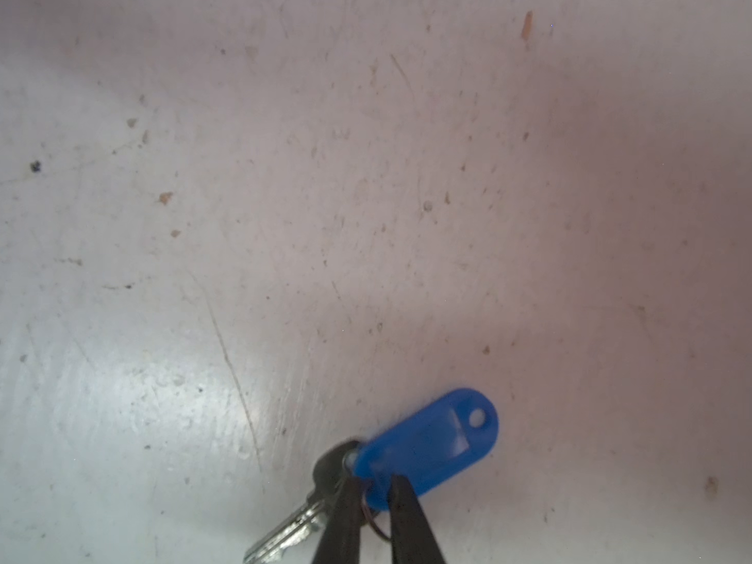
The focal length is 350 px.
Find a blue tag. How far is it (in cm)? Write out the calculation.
Position in the image: (444, 437)
Opposite edges: (372, 481), (494, 408)
Apparent size = sqrt((494 - 372)^2 + (481 - 408)^2) = 142 px
Actual size: about 4.3 cm
Depth = focal length * actual size / apparent size = 350 * 4.3 / 142 = 10.6 cm
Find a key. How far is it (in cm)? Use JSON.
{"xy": [334, 463], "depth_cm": 10.7}
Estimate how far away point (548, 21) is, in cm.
10.0
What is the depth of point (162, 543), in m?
0.108
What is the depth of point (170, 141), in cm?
9.6
